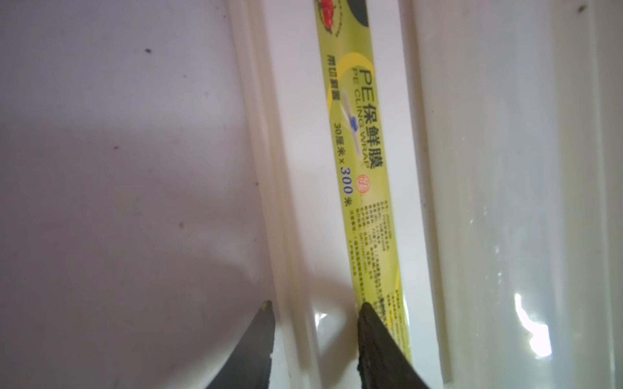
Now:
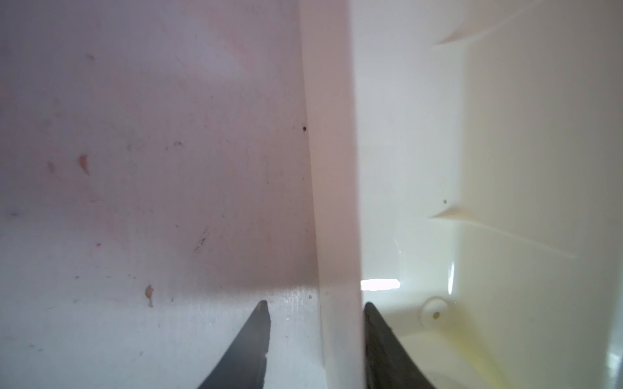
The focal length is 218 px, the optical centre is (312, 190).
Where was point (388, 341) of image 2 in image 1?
on the gripper
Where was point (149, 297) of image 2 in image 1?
out of view
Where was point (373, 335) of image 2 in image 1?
on the gripper
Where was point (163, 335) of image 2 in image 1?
out of view
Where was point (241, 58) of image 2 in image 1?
out of view
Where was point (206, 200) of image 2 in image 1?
out of view
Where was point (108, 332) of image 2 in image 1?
out of view
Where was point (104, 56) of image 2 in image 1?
out of view
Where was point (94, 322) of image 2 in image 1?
out of view
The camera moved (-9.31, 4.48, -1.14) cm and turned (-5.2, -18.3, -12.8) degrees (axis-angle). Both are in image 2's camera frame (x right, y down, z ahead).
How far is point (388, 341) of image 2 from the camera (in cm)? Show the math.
Match in image 1: it moves with the camera, so can't triangulate
Estimated depth ≈ 7.1 cm
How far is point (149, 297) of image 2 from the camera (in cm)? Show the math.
Match in image 1: out of view, so can't triangulate
Estimated depth ≈ 10.6 cm
